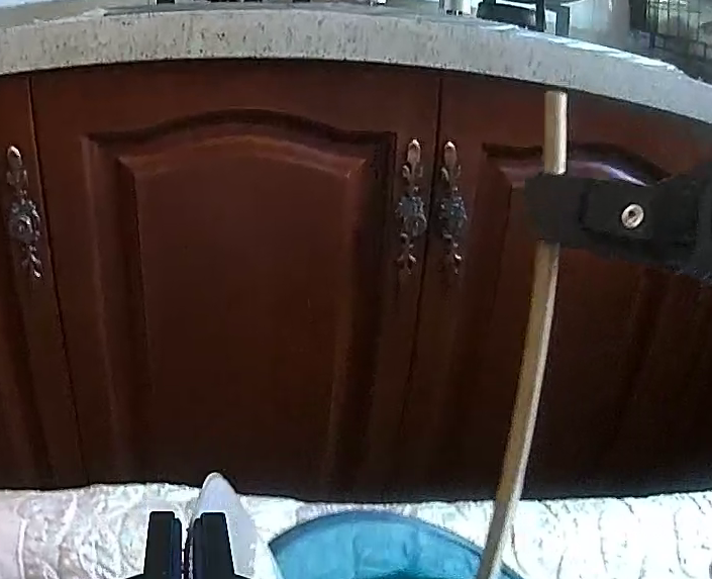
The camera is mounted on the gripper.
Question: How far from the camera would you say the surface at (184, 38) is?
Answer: 521 millimetres.

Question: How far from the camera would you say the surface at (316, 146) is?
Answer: 613 millimetres.

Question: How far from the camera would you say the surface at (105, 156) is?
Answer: 569 millimetres.

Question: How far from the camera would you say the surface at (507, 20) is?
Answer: 863 millimetres.

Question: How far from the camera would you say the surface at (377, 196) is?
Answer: 647 millimetres.

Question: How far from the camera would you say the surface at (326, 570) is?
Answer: 174 millimetres.

